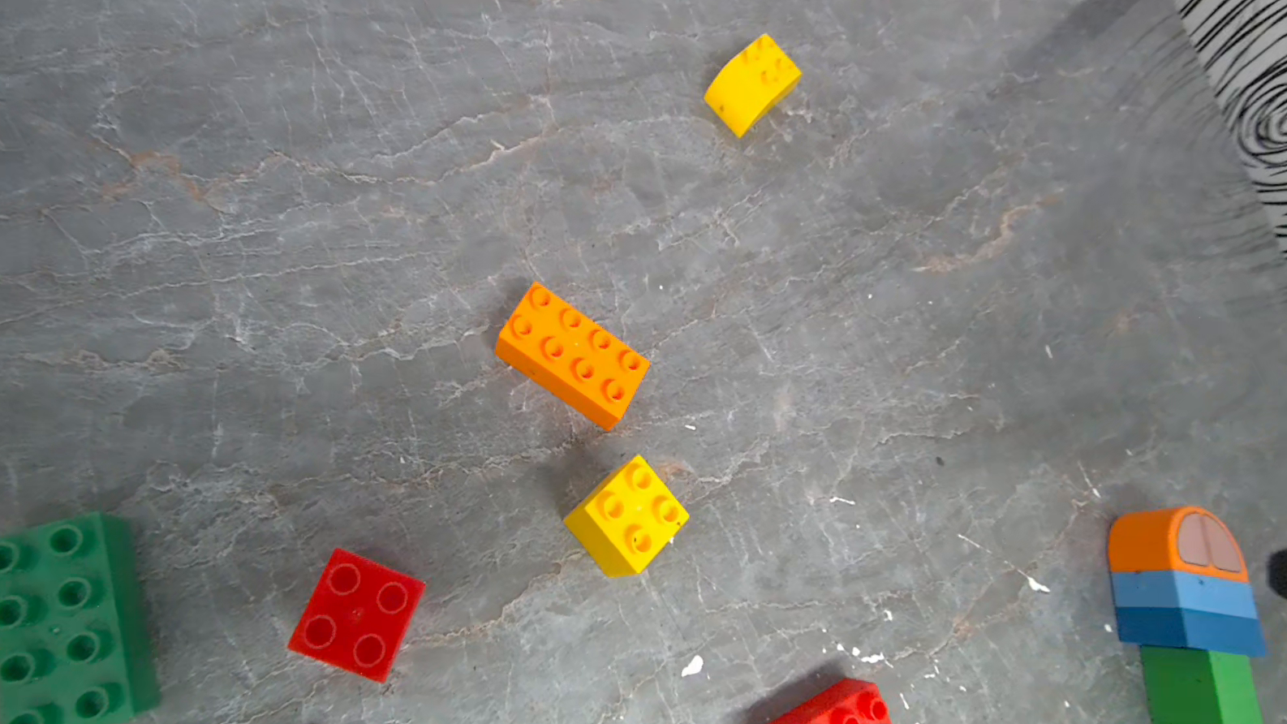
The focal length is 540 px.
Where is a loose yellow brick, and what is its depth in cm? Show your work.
Position in the image: (626, 515)
Endpoints: (598, 485), (657, 555)
Size in the image = √((657 − 598)² + (555 − 485)²) = 92 px
Physical size ≈ 3.3 cm
Distance = focal length × physical size ÷ size in the image = 540 × 3.3 ÷ 92 = 19.4 cm
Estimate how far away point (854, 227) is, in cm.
33.6
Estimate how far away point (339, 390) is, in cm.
22.7
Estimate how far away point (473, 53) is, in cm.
28.5
